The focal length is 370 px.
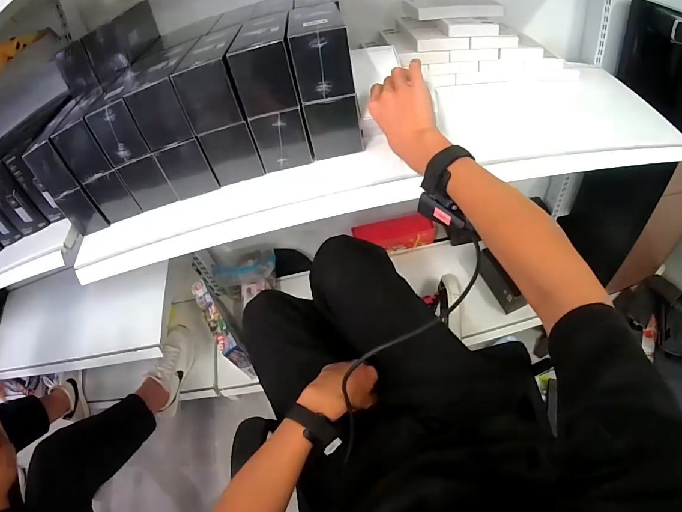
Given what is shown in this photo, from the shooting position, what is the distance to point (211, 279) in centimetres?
114.2

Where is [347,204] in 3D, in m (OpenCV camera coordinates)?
(0.009, -0.072, 0.507)

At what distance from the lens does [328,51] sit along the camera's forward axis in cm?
41.1

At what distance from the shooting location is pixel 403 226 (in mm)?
1204

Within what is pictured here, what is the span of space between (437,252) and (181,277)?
796 mm

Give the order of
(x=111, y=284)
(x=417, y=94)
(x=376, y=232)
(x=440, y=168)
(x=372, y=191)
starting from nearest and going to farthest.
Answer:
(x=440, y=168) → (x=417, y=94) → (x=372, y=191) → (x=111, y=284) → (x=376, y=232)

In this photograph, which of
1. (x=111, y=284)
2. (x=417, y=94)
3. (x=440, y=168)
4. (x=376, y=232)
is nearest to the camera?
(x=440, y=168)

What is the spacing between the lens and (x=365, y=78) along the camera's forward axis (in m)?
0.531

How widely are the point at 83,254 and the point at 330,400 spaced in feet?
1.574

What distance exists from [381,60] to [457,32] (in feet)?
0.555

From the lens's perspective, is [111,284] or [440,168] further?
[111,284]

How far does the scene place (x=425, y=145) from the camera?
0.406 meters

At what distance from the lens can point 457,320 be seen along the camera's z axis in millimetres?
933

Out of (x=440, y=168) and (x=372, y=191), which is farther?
(x=372, y=191)

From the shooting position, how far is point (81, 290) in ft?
2.704

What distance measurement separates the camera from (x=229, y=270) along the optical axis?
3.782 feet

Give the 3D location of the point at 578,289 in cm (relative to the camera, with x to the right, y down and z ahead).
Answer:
(18.1, 2.3, 23.8)

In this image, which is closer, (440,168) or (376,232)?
(440,168)

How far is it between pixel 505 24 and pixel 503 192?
2.363 feet

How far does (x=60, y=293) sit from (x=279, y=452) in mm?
871

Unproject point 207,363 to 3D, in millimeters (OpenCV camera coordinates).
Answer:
(-416, 324, 1047)

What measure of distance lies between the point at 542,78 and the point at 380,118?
1.562 feet

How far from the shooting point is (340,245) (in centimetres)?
61.1
